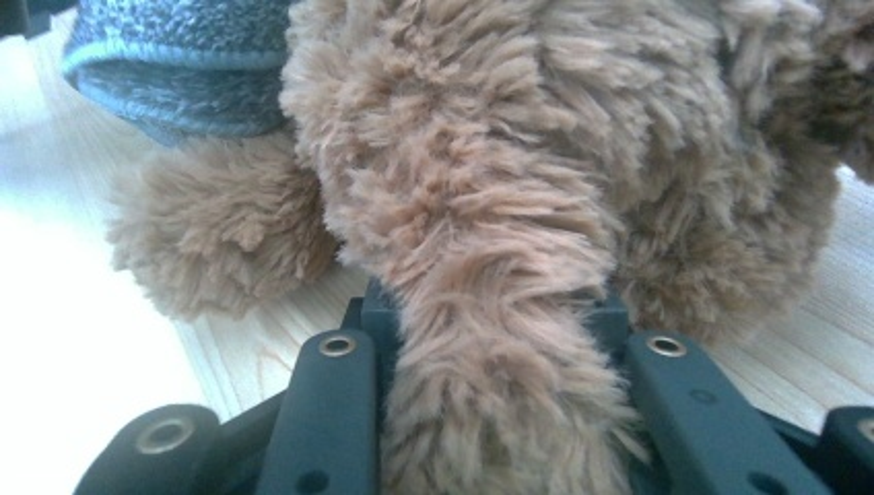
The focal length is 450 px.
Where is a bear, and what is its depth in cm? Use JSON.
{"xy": [485, 238], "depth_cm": 7.1}
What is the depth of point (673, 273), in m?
0.091
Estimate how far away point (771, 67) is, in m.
0.074
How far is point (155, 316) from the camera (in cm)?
16.9
